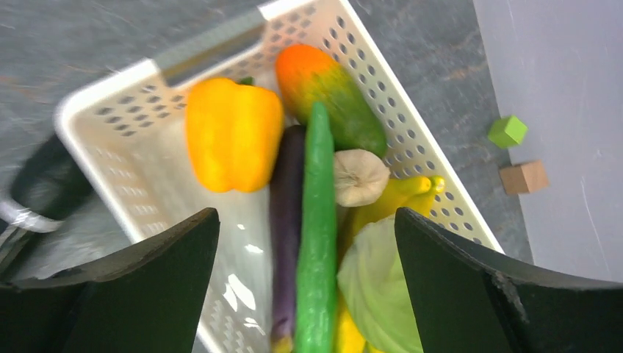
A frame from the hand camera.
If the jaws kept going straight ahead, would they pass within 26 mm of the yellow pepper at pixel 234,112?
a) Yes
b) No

b

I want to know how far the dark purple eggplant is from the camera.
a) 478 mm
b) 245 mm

b

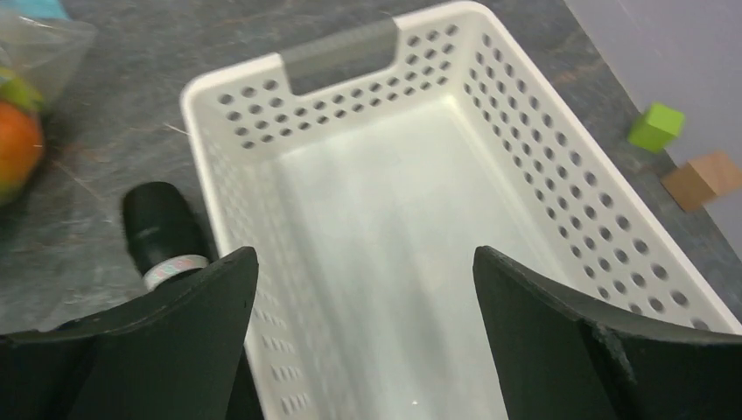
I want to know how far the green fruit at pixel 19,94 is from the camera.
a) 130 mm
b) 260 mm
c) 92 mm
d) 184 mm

b

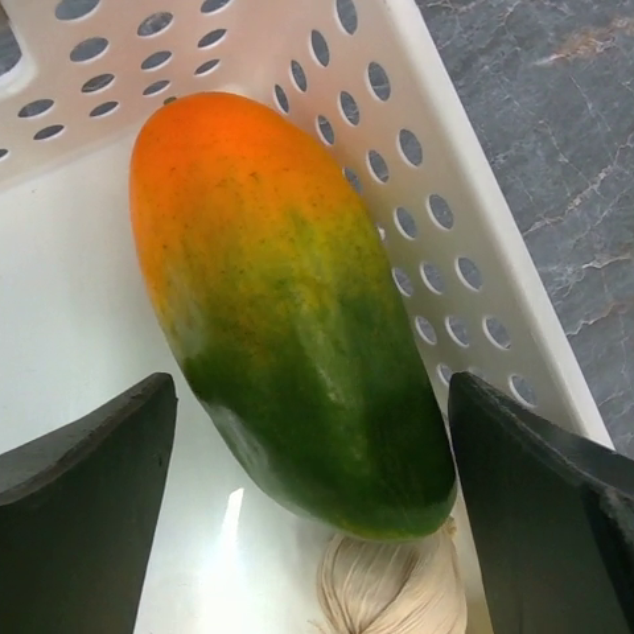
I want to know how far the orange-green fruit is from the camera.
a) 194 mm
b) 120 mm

b

